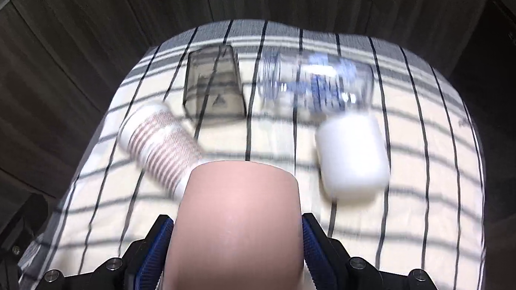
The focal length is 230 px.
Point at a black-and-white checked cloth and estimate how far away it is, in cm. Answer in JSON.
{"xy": [425, 223], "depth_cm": 18.1}
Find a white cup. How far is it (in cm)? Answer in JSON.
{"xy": [351, 147], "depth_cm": 17.5}
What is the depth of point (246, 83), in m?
0.297
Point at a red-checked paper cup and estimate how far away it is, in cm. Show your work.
Pixel: (152, 135)
Endpoints: (144, 168), (184, 129)
Apparent size = √((184 - 144)² + (168 - 129)²) = 56 px
Actual size ≈ 5.4 cm
Depth = focal length · actual size / apparent size = 230 · 5.4 / 56 = 22.2 cm
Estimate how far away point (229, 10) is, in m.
0.751
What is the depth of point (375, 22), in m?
0.588
